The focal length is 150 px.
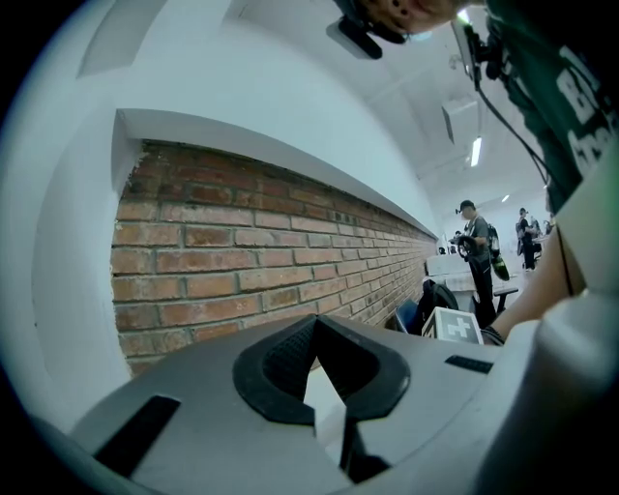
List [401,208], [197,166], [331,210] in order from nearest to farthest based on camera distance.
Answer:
[197,166] → [331,210] → [401,208]

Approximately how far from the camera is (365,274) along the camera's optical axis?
69.4 centimetres

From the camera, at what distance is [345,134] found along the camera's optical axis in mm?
581

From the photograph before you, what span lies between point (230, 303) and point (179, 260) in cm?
15.4

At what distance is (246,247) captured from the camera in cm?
36.6

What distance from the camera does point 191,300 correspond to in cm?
25.6

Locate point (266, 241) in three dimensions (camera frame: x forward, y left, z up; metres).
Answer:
(0.405, 0.133, 0.017)

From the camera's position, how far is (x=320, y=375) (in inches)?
14.46

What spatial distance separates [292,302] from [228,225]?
0.279m

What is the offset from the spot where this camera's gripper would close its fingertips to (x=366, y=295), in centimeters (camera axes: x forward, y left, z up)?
(55.2, -24.7, -18.0)

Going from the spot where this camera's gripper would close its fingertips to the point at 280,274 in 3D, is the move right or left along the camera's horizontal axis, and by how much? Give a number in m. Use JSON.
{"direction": "left", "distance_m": 0.104}

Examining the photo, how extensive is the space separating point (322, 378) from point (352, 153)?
0.855 m

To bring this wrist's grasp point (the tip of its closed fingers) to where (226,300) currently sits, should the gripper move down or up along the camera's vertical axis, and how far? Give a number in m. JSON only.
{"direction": "down", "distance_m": 0.073}

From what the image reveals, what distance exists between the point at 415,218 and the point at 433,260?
2.787 feet

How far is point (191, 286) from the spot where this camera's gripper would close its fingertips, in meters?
0.319

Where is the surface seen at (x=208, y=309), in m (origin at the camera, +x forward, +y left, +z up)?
(0.274, 0.237, -0.143)

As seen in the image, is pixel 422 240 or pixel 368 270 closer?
pixel 368 270

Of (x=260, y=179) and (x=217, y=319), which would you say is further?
(x=260, y=179)

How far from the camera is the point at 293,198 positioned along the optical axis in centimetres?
50.1

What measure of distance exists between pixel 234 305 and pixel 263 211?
0.892 feet

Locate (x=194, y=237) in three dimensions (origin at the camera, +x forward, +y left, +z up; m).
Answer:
(0.287, 0.277, 0.023)

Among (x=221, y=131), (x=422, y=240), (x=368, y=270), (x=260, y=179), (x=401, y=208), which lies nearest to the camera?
(x=221, y=131)

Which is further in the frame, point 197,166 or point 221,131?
point 197,166

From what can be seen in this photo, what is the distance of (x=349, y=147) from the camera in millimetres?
568

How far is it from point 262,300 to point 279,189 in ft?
1.163

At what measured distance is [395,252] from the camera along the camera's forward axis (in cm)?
102.4

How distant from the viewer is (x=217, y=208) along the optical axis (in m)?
0.331
